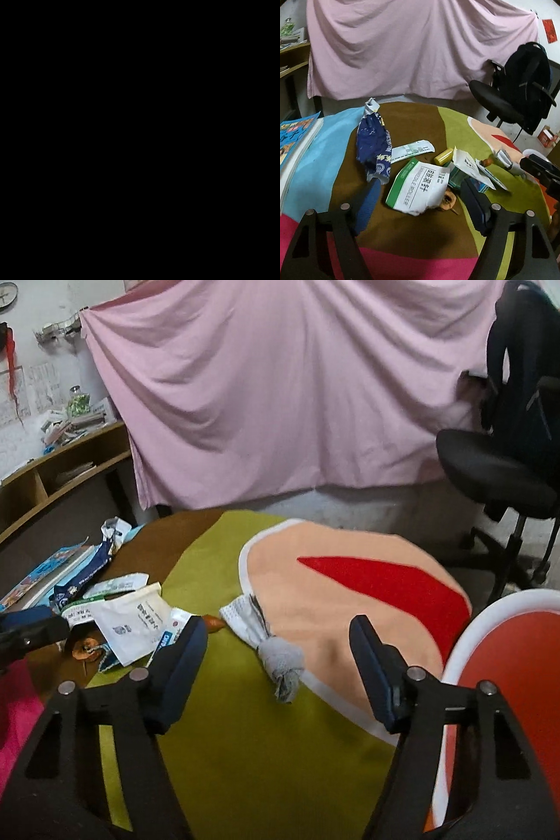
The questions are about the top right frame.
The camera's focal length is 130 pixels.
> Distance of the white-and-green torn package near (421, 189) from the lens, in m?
About 0.120 metres from the camera.
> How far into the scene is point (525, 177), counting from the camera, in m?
I'd say 0.172 metres.
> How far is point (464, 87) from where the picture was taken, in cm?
Looks like 93.9 centimetres.
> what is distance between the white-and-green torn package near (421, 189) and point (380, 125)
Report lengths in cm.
~11.0 centimetres
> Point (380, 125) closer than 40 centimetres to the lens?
yes
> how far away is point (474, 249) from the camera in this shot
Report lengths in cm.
Its depth is about 8.6 centimetres.
